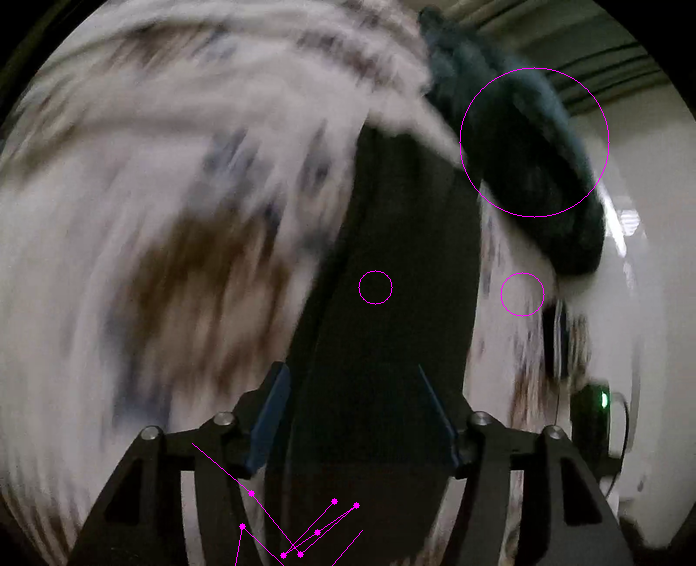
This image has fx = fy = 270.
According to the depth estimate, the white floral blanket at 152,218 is 15.7 centimetres from the camera.
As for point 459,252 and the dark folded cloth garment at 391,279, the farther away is point 459,252.
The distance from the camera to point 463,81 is 45.1 centimetres.
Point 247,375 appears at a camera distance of 18.7 centimetres.
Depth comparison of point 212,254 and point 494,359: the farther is point 494,359.
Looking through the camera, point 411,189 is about 32.7 centimetres away.
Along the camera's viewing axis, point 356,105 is 32.1 centimetres out.
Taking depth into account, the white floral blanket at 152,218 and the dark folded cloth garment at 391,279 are 23.2 centimetres apart.
